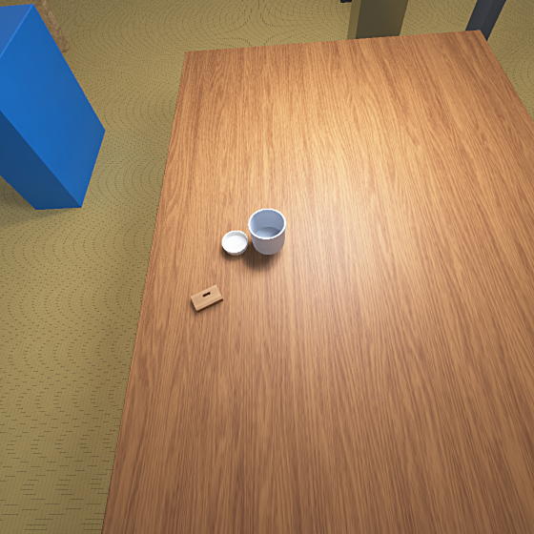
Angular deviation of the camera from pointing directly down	29 degrees
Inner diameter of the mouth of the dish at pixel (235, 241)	6.3 centimeters
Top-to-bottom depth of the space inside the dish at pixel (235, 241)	1.7 centimeters
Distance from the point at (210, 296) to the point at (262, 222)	23.4 centimeters
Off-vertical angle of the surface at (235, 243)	90 degrees
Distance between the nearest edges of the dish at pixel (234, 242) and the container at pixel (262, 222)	1.0 centimeters
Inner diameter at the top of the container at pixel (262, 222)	8.5 centimeters
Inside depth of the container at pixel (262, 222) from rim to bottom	7.0 centimeters
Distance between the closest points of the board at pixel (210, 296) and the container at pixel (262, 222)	13.8 centimeters
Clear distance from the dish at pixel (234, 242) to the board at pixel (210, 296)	9.1 centimeters
